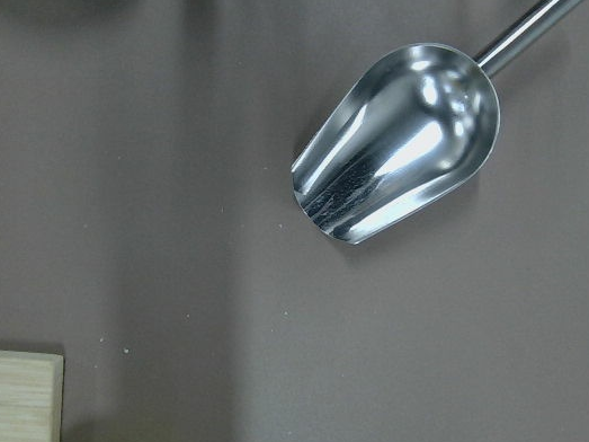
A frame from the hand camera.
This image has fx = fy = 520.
Q: Are the camera and the metal scoop seen at (396,157) separated by more than 20 centimetres? (Y/N)
A: Y
Q: If I'm looking through this camera, how far away is the surface at (73,382)? Answer in a sentence.
A: I'd estimate 38 centimetres.
Q: How far away from the viewer does the surface at (141,348) sit? Answer in a sentence.
A: It's 38 centimetres away.
Q: what is distance of the surface at (155,84) to the camera
Answer in a sentence.
A: It's about 38 centimetres away.
Q: depth of the surface at (198,29)
Tell me briefly.
A: Looks like 38 centimetres.
Q: Looking at this photo, what's the depth of the surface at (451,168)? Answer in a sentence.
A: That's 34 centimetres.
Q: From where this photo was taken, how far away is the surface at (521,371)? Answer in a sentence.
A: It's 37 centimetres away.
Q: Can you tell how far the surface at (232,6) is from the camera? Tell me briefly.
A: Looks like 38 centimetres.
